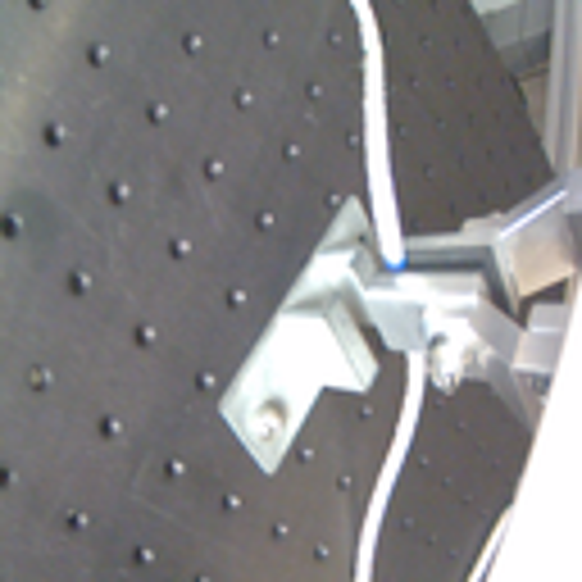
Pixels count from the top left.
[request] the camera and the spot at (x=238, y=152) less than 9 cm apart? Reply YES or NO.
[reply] NO
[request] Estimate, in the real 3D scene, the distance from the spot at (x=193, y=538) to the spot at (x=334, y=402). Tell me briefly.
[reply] It's about 7.2 cm.
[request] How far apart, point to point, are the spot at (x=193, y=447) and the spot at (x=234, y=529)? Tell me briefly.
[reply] Estimated: 3.0 cm.
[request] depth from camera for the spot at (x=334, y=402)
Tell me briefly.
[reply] 19.8 cm from the camera.
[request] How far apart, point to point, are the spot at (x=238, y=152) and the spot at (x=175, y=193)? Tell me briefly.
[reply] Around 2.8 cm.
